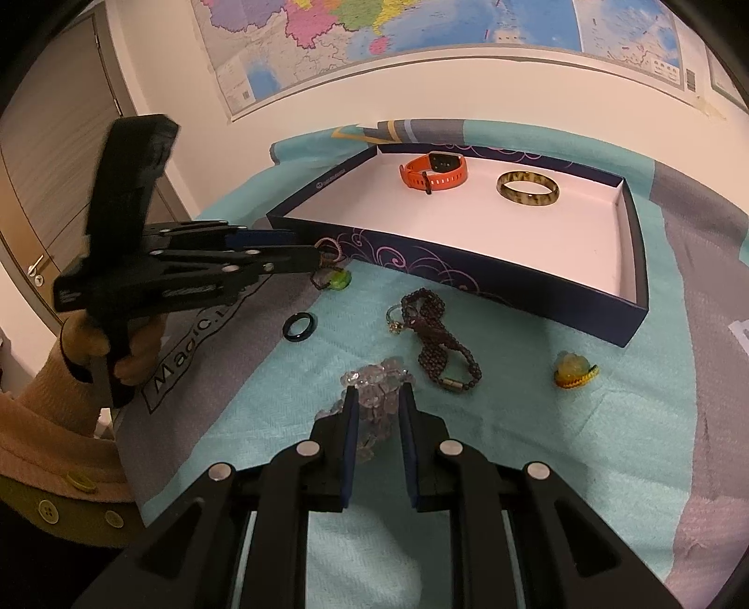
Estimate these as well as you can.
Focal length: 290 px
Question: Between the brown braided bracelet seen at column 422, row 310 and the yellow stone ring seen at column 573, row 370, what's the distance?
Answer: About 9.0 cm, straight-line.

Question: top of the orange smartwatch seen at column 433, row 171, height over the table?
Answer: Its top is 2.3 cm up.

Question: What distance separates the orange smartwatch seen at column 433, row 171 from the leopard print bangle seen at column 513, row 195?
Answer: The distance is about 11.2 cm.

